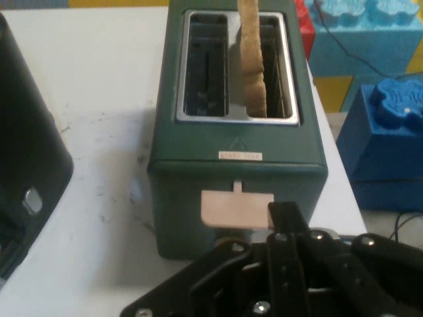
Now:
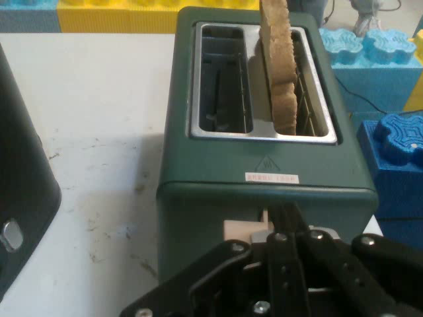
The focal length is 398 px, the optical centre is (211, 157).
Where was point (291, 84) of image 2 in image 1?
[260, 74]
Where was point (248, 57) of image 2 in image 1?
[230, 45]
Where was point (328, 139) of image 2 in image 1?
[291, 120]
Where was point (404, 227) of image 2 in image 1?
[398, 187]
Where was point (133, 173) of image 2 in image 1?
[135, 144]
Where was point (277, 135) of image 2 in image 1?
[248, 118]
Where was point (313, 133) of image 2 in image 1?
[283, 114]
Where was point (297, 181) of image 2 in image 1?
[261, 158]
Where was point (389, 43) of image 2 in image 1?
[392, 4]
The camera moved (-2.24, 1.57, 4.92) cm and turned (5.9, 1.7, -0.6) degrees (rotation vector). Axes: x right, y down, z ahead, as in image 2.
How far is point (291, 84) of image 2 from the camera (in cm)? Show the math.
Same point in image 1: (260, 74)
Lens distortion: small
Corrected for the turn = (260, 74) rotated by (-5.9, -1.7, 0.6) degrees = (248, 117)
Shift in x = 248 − 291 = -43 px
Pixels from centre = 248 − 211 = 37 px
Depth = (focal length × move right − pixels from centre × move ahead) ÷ shift = (398 × (-2.24) − 37 × 4.92) ÷ (-43) = (-891.52 − 182.04) ÷ (-43) = -1073.56 ÷ (-43) = 25.0 cm
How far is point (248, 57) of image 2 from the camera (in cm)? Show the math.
Same point in image 1: (230, 45)
Lens distortion: small
Corrected for the turn = (230, 45) rotated by (-5.9, -1.7, 0.6) degrees = (219, 88)
Shift in y = 88 − 57 = 31 px
Pixels from centre = 88 − 157 = -69 px
Depth = (focal length × move down − pixels from centre × move ahead) ÷ shift = (398 × 1.57 − (-69) × 4.92) ÷ 31 = (624.86 − (-339.48)) ÷ 31 = 964.34 ÷ 31 = 31.1 cm
